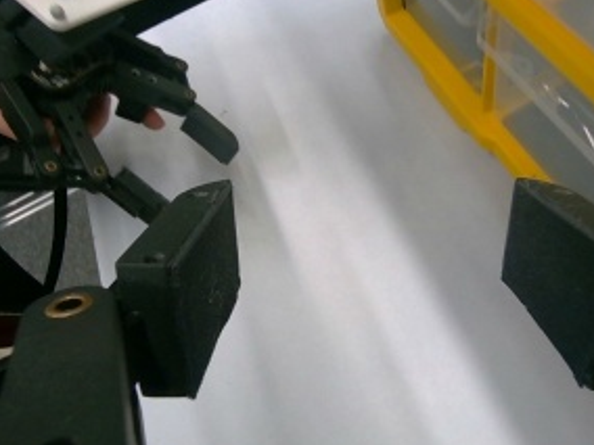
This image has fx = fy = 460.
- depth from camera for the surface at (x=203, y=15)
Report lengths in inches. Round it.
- Somewhere near 18 in.
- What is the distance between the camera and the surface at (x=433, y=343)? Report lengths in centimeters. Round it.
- About 25 cm from the camera.
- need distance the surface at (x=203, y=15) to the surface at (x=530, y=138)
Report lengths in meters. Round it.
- Roughly 0.34 m in a straight line.
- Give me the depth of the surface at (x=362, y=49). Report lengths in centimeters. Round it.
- Looks like 37 cm.
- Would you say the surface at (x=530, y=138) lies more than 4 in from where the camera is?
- yes
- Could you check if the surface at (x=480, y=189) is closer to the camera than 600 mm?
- yes
